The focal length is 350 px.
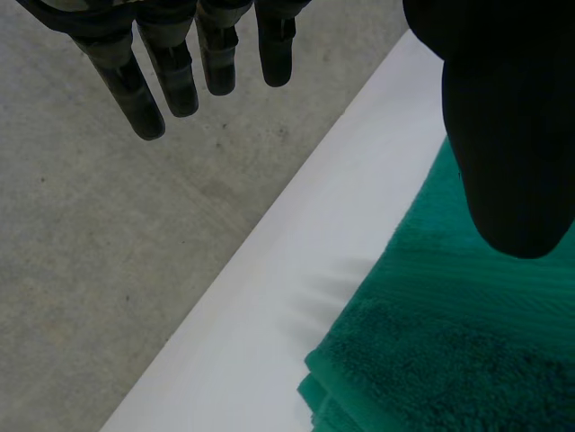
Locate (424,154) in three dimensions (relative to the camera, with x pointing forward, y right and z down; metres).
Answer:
(0.345, 0.134, -0.063)

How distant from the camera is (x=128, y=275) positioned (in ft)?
1.941

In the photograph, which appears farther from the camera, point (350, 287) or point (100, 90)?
point (100, 90)

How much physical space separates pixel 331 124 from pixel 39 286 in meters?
0.610

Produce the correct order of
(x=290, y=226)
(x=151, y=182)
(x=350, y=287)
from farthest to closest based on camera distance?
(x=151, y=182) > (x=290, y=226) > (x=350, y=287)

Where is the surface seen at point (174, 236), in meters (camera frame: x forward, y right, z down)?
(0.624, -0.201, 0.030)

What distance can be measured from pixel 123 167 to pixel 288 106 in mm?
340

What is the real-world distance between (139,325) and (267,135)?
0.419m

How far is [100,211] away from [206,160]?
198mm

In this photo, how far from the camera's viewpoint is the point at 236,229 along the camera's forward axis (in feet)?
2.200

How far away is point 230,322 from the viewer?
0.438m

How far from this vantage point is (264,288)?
427 millimetres

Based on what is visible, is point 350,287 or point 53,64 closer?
point 350,287

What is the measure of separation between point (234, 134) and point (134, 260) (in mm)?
291

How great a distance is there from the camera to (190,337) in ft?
1.720

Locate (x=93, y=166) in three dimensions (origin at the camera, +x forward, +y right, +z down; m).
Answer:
(0.575, -0.319, -0.087)

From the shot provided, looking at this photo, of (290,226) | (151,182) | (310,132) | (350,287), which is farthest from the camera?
(310,132)

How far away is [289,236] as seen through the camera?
48.4 centimetres

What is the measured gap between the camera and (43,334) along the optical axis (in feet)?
1.772

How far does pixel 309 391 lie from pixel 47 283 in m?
0.495

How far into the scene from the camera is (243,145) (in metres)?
0.681

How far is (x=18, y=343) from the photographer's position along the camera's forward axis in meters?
0.527
